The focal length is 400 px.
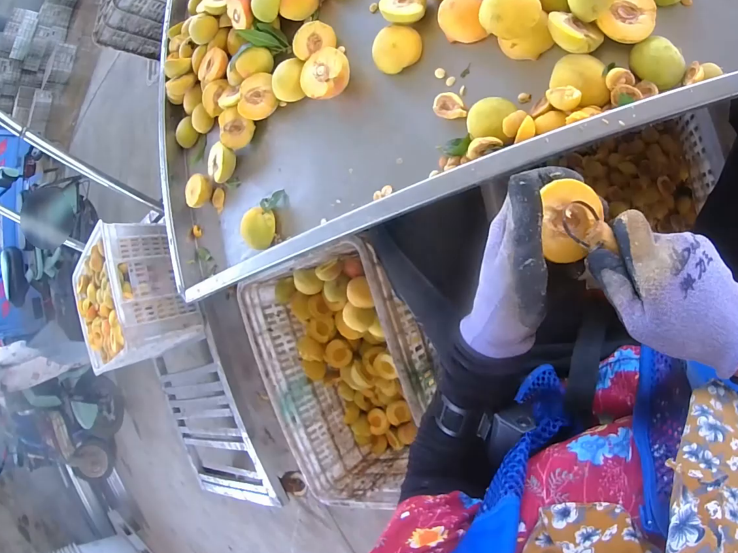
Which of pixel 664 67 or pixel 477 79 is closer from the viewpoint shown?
pixel 664 67

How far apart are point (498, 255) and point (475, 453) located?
0.19 metres

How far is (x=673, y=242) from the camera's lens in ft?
0.66

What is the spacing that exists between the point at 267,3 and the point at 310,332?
2.178 ft

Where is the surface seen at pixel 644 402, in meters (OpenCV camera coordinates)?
(0.229, 0.118, 0.275)

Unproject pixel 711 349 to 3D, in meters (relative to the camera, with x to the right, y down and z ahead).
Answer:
(0.214, 0.055, 0.185)

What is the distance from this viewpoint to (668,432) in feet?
0.74

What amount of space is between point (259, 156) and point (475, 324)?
449 mm

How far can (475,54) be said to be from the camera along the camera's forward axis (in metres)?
0.40

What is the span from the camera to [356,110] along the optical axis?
486mm

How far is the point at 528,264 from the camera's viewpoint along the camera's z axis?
24.3 centimetres

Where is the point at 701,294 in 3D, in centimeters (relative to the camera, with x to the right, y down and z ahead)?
(20.3, 1.6, 18.6)

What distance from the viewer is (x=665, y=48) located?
25.7 centimetres

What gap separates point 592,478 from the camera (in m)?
0.23

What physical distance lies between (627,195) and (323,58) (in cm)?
53.5

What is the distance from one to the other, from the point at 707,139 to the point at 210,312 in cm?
124.0

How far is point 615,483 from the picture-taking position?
0.736 feet

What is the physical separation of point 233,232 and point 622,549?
0.64m

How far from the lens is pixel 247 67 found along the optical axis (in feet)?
1.70
